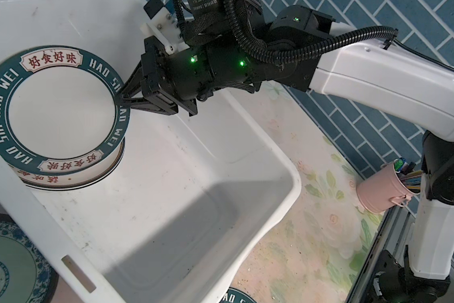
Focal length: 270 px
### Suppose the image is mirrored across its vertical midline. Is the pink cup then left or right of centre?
left

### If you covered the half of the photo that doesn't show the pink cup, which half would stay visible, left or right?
right

